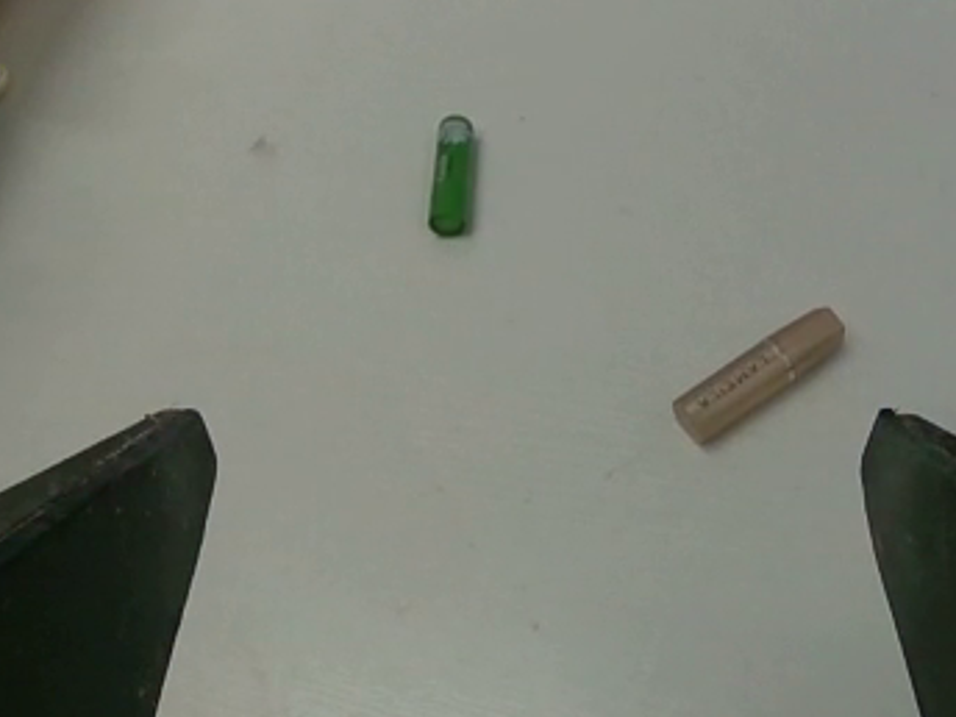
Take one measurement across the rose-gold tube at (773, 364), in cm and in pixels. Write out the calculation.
True size ≈ 8.0 cm
Edge pixels: (685, 426), (838, 320)
Apparent size = √((838 - 685)² + (426 - 320)²) = 186 px
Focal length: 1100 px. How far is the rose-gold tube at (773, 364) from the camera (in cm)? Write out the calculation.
Depth = focal length · true size / apparent size = 1100 · 8.0 / 186 = 47.3 cm
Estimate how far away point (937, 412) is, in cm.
44.7
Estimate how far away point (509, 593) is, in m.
0.424
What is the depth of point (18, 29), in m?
0.675
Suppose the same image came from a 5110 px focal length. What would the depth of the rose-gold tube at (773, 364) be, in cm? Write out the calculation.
Depth = focal length · true size / apparent size = 5110 · 8.0 / 186 = 219.8 cm
